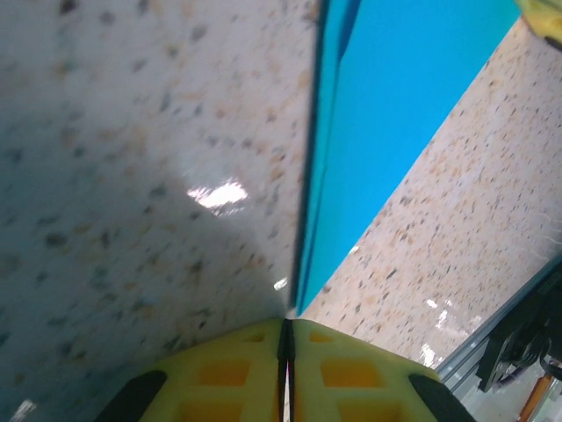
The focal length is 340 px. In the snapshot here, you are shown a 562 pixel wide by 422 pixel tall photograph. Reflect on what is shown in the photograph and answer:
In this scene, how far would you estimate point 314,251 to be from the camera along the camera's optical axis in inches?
3.46

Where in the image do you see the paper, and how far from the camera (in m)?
(404, 115), 0.091 m

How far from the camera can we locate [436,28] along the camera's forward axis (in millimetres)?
86

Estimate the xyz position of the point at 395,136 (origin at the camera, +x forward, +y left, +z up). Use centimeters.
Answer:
(9.2, -3.1, 2.0)

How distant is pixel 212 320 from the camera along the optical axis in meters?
0.076

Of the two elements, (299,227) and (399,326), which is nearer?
(299,227)

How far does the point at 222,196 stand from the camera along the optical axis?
0.215ft

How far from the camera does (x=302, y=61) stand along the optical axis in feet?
0.215

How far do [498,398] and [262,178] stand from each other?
0.433 meters

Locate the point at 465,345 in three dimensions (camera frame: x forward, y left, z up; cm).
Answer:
(22.5, -12.3, -9.0)

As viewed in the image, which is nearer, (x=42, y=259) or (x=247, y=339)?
(x=42, y=259)

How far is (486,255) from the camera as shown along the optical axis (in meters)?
0.180

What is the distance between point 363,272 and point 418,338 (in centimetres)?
8.0

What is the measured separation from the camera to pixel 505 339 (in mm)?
256

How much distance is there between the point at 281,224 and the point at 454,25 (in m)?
0.071

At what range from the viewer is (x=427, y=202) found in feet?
0.385

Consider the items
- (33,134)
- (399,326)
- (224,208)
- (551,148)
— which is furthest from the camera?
(551,148)
